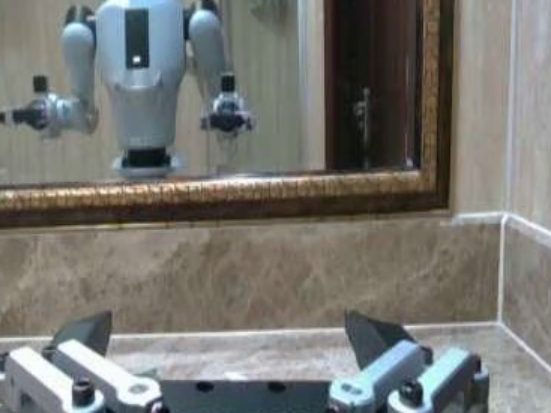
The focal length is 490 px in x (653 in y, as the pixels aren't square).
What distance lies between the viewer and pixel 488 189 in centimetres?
76.4

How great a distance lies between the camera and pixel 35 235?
0.695 meters

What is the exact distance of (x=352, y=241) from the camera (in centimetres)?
74.5

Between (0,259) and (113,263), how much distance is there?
17.4 cm

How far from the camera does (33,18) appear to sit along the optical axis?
2.721 m

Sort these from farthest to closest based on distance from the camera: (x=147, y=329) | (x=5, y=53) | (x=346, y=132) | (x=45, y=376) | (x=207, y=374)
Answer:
(x=5, y=53) → (x=346, y=132) → (x=147, y=329) → (x=207, y=374) → (x=45, y=376)

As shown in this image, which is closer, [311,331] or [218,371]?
[218,371]

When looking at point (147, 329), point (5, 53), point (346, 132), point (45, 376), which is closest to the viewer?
point (45, 376)

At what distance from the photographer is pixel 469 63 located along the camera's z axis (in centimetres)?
73.6

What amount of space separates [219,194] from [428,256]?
1.032ft

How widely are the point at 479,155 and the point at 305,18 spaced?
1.456 metres

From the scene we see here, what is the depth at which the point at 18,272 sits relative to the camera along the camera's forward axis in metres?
0.700

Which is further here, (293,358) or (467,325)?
(467,325)

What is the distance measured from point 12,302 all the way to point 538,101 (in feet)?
2.536

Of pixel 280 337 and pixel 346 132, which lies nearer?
pixel 280 337

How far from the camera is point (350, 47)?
1.724 metres

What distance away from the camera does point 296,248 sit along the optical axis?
739mm

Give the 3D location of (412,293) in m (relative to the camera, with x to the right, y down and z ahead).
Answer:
(0.198, 0.096, 0.766)

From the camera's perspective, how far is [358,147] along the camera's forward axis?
1762 millimetres

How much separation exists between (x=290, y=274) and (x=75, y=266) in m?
0.324

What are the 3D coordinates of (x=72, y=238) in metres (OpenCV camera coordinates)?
(-0.305, 0.037, 0.702)

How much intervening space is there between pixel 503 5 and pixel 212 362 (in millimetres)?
555

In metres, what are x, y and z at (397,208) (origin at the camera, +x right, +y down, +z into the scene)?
(0.173, 0.001, 0.745)
